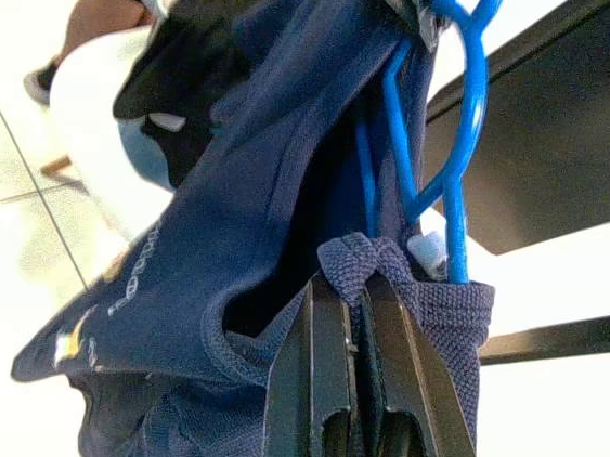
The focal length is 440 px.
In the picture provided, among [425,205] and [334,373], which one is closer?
[334,373]

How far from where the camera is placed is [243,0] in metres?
0.437

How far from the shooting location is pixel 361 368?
8.2cm

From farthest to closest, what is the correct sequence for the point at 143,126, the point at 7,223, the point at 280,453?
the point at 7,223 > the point at 143,126 > the point at 280,453

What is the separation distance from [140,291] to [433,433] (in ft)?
0.628

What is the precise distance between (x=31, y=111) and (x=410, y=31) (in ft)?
3.216

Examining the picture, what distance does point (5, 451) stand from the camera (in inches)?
27.12

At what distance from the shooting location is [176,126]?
473 mm

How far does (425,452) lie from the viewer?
0.212 ft

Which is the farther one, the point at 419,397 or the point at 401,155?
the point at 401,155

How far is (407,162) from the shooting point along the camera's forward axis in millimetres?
132

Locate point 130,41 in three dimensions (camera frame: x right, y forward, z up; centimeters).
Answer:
(-27.3, 67.1, 29.3)

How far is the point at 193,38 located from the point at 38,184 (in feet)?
1.990

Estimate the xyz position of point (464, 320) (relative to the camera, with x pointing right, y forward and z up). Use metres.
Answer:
(0.038, 0.102, -0.021)

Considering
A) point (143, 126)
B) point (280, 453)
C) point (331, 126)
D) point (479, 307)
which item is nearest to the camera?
point (280, 453)

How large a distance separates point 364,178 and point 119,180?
53.6cm

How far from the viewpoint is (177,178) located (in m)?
0.509

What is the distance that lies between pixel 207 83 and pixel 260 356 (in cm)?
38.8

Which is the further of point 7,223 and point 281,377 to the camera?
point 7,223

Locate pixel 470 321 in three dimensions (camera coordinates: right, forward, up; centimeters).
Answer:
(3.9, 10.3, -2.2)

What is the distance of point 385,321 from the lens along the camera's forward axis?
8.4cm

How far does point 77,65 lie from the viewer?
0.627 metres

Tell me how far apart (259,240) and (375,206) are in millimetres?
42
